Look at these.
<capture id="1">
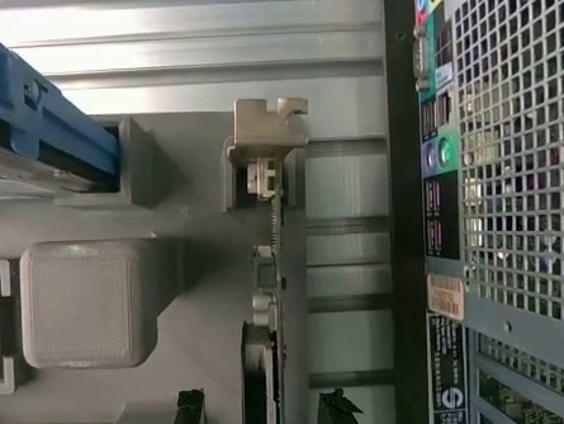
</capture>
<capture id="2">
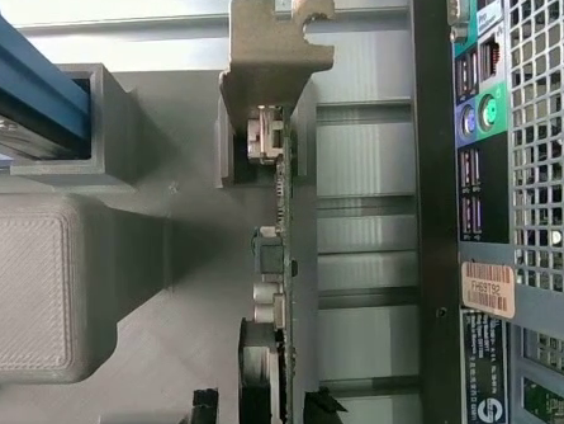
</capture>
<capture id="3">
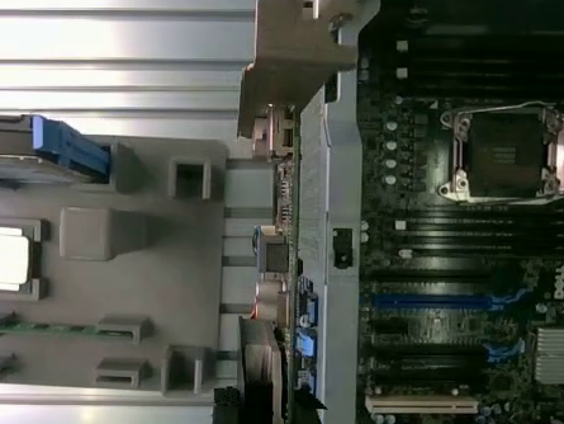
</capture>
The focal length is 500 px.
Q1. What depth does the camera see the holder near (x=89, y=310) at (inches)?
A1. ~15.5 inches

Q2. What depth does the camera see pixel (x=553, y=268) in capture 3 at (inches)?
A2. ~16.1 inches

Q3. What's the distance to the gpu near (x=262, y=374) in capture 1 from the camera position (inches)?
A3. ~6.8 inches

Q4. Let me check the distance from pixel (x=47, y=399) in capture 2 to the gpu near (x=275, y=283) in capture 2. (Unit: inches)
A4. ~5.1 inches

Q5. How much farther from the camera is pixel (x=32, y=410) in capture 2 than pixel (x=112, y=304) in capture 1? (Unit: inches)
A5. 3.6 inches

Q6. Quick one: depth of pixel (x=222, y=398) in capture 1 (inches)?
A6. ~9.7 inches

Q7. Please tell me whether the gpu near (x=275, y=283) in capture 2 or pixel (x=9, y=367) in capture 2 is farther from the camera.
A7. the gpu near (x=275, y=283) in capture 2

